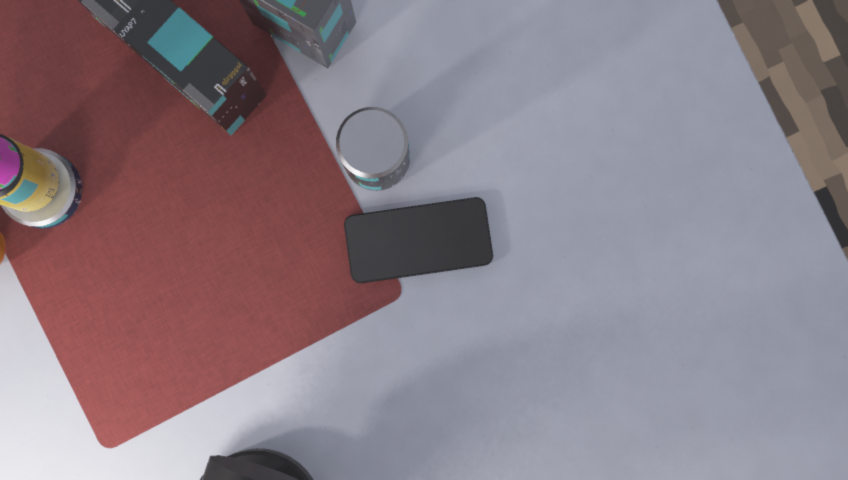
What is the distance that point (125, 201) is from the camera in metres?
1.348

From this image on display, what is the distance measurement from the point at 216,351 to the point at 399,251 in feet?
0.749

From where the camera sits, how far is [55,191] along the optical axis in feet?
4.286

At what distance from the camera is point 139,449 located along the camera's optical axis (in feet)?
4.352

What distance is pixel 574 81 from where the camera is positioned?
135.7cm

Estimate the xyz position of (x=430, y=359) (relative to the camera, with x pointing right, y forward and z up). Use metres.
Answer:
(0.007, 1.332, -0.131)

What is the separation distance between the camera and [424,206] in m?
1.337

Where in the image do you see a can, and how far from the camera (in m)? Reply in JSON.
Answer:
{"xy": [373, 148], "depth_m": 1.241}

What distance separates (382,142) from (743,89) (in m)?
0.419

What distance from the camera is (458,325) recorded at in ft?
4.379

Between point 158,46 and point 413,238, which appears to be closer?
point 158,46

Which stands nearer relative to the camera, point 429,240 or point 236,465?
point 236,465

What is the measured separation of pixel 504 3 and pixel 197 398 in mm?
554

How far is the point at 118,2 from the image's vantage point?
122.3 centimetres

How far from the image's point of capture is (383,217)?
1336 mm

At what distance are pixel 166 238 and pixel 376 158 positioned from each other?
0.887 ft

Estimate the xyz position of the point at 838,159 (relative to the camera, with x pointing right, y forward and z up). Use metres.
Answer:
(0.714, 2.098, 0.139)
